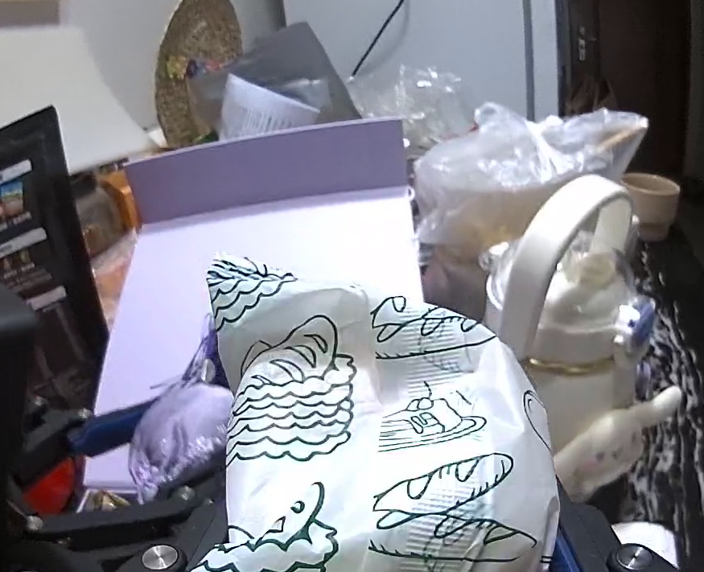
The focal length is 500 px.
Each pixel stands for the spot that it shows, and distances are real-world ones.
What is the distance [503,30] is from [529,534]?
0.863 m

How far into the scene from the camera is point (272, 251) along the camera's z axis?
34.6 cm

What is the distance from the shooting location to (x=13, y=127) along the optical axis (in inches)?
11.81

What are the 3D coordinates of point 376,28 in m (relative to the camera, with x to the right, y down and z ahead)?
(0.034, -0.468, 0.814)

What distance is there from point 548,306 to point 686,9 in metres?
3.687

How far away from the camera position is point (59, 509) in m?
0.283

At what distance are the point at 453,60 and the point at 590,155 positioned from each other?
584 mm

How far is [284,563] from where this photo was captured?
0.223ft

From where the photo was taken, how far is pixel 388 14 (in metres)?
0.795

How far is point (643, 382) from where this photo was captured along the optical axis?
22.6 centimetres

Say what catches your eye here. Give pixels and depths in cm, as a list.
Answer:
- white kettle (570,310): 20.4 cm
- printed bread bag (376,462): 8.2 cm

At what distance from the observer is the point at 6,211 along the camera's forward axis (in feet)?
1.020

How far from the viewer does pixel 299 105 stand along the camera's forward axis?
45.5cm

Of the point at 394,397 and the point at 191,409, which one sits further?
the point at 191,409

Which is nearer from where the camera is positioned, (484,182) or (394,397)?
(394,397)

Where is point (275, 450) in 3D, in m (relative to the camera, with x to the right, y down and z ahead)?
(-0.015, 0.031, 0.089)

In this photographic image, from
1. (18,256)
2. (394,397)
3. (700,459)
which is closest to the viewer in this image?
(394,397)

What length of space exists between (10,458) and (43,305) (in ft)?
0.936
